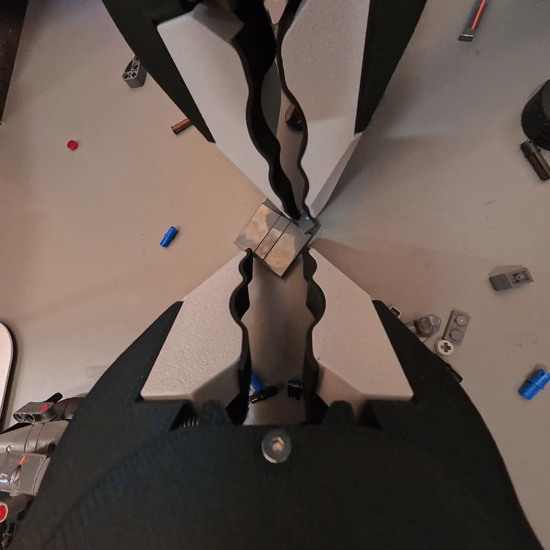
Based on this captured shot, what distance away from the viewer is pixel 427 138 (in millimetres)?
149

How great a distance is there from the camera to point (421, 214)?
142mm

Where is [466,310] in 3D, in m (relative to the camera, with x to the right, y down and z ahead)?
(0.103, 0.019, 0.128)

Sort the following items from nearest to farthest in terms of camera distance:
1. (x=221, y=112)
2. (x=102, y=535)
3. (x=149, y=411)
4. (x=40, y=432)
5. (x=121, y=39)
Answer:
(x=102, y=535) < (x=149, y=411) < (x=221, y=112) < (x=40, y=432) < (x=121, y=39)

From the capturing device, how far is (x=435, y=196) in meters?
0.14

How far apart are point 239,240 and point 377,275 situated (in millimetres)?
89

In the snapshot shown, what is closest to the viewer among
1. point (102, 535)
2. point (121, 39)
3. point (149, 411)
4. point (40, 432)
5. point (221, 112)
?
point (102, 535)

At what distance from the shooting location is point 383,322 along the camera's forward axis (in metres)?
0.08

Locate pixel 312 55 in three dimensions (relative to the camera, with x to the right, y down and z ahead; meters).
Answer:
(0.012, -0.066, 0.074)

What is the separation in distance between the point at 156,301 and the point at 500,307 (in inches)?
8.14

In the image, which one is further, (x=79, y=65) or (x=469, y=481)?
(x=79, y=65)

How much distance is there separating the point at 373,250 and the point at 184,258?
0.13m

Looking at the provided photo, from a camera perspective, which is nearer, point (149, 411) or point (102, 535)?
point (102, 535)

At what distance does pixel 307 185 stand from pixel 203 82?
57 millimetres

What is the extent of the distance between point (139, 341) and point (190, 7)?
103 mm

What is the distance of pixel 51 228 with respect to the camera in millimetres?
206

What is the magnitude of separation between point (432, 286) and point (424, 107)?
114 mm

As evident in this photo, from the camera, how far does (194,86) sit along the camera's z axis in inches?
3.57

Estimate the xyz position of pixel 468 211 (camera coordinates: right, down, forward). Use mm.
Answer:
(110, -36, 137)

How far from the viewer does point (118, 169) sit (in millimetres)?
201

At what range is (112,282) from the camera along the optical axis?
0.18 m

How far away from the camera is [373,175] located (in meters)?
0.15

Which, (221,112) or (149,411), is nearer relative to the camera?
(149,411)
